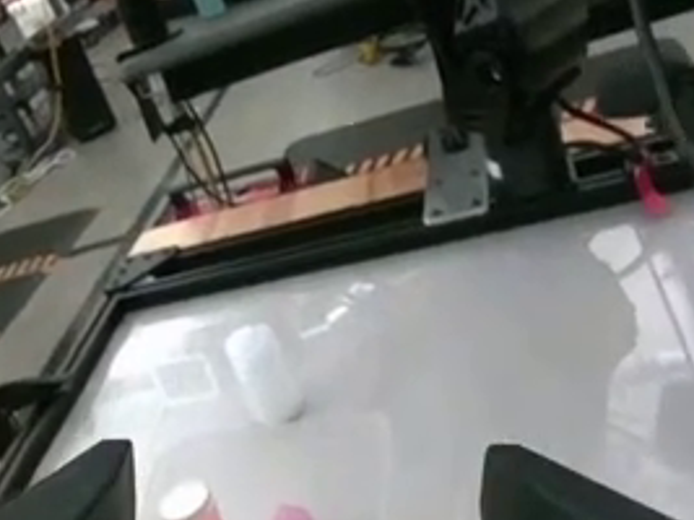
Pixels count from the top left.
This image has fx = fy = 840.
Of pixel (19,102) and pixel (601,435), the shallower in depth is pixel (601,435).
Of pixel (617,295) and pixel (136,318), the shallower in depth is pixel (617,295).
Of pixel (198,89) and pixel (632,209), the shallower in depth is pixel (632,209).
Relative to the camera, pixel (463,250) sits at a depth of 64.8 cm.
